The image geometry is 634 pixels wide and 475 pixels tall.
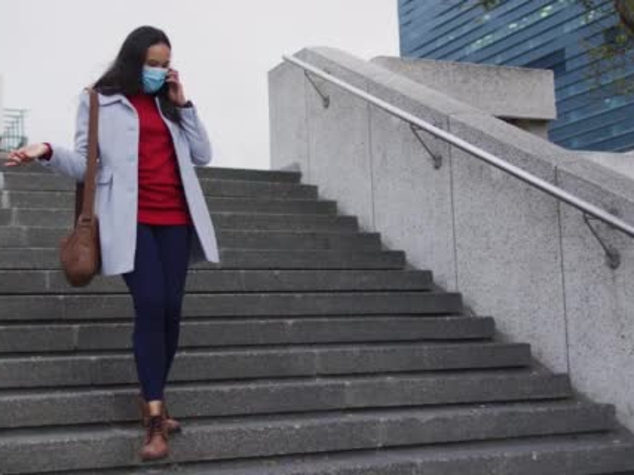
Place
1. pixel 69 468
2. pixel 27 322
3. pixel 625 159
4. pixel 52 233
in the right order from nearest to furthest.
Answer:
pixel 69 468 → pixel 27 322 → pixel 52 233 → pixel 625 159

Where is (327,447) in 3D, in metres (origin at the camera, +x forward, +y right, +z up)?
(4.20, 0.05, -0.93)

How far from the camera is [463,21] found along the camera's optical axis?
47.8 feet

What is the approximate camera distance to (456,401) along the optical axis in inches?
186

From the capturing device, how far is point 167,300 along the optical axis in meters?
3.79

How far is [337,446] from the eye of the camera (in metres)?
4.22

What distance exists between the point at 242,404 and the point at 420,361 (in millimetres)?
1106

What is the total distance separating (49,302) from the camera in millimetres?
4849

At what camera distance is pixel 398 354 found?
4.99 m

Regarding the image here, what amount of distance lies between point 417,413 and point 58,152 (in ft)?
6.84

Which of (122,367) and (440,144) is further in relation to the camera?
(440,144)

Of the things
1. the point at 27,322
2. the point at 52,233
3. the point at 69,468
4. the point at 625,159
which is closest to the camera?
the point at 69,468

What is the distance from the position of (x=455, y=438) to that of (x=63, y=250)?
201cm

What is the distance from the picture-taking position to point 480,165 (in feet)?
18.8

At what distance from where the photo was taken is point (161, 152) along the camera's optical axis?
3.93m

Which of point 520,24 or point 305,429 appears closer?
point 305,429

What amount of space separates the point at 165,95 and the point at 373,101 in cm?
225

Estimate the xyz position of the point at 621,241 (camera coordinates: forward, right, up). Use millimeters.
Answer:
(4740, 1503, -18)

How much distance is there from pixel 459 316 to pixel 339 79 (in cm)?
221

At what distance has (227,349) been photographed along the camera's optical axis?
4865mm

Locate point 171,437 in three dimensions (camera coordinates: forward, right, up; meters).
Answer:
(3.94, -0.61, -0.83)

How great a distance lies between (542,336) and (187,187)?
7.79 ft
